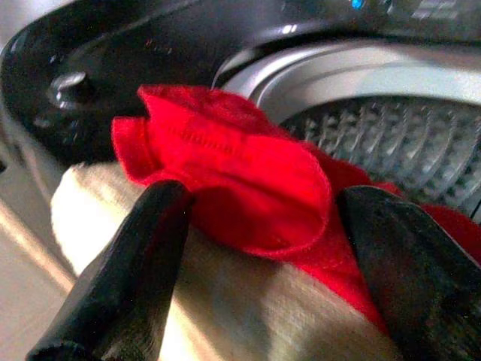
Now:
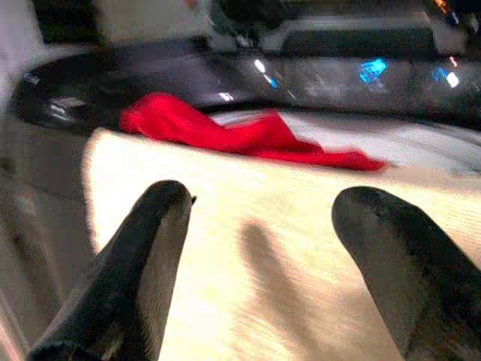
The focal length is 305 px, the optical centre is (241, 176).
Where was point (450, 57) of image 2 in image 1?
out of view
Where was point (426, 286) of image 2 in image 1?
on the gripper
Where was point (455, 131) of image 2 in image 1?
out of view
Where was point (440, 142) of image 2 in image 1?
out of view
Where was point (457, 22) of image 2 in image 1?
out of view
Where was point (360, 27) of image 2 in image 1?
out of view
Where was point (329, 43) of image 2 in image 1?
out of view
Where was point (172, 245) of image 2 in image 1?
on the gripper
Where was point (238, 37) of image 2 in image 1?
out of view
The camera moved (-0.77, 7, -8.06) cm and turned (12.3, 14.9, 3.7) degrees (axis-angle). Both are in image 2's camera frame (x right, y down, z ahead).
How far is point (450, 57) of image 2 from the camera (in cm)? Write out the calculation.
Match in image 1: out of view, so can't triangulate
Depth by eye ≈ 36.5 cm
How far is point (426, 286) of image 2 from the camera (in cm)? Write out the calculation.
Match in image 1: it moves with the camera, so can't triangulate
Depth by eye ≈ 6.2 cm
